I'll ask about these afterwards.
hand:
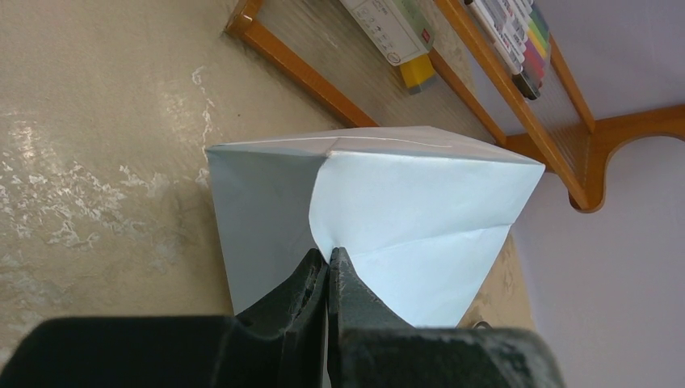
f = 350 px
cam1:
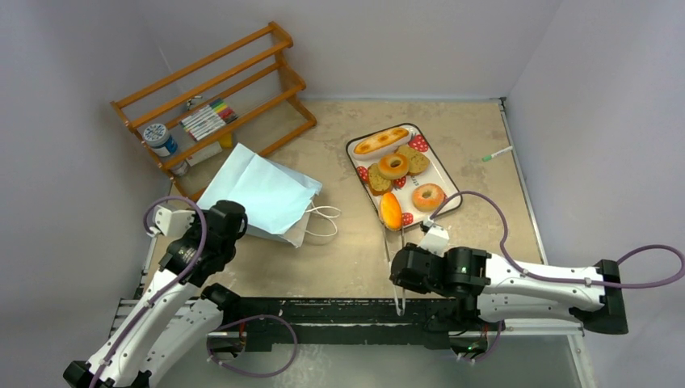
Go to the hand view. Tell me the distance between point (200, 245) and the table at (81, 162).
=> 0.101 m
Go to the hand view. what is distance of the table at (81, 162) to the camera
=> 0.235 m
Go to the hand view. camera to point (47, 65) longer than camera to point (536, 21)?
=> no
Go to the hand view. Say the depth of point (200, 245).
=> 0.284 m
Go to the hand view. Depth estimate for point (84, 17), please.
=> 0.240 m
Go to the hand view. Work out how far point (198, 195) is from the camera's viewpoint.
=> 0.285 m
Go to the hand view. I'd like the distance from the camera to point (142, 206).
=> 0.258 m
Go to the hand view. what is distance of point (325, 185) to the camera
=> 0.139 m
